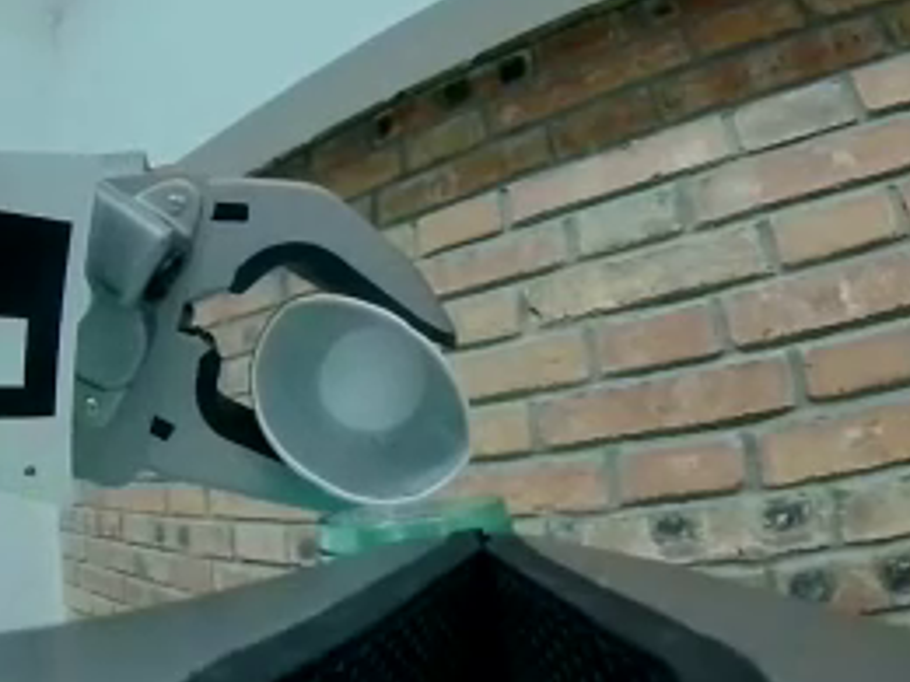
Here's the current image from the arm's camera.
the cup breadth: 85 millimeters
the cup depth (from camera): 193 millimeters
